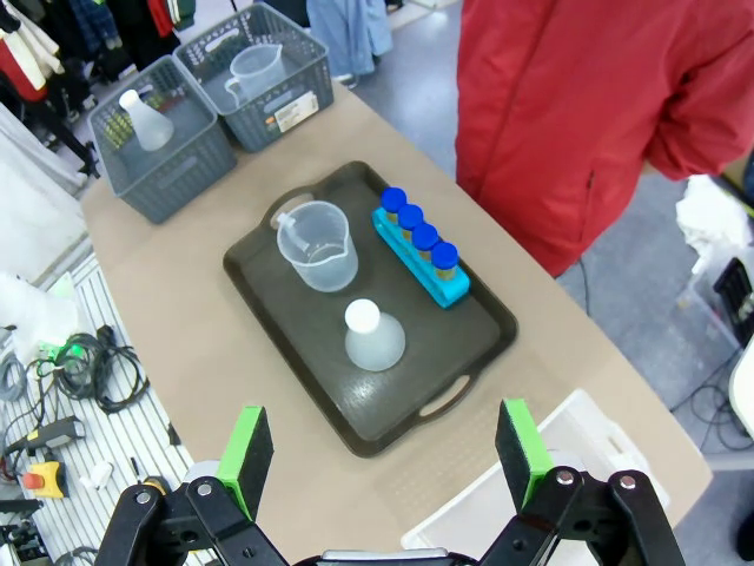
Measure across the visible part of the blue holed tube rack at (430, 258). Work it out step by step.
Physical size ≈ 17.0 cm
Edges: (381, 200), (464, 295)
Size in the image = √((464 − 381)² + (295 − 200)²) = 126 px
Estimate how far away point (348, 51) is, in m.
1.755
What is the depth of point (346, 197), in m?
0.694
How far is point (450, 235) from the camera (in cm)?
65.3
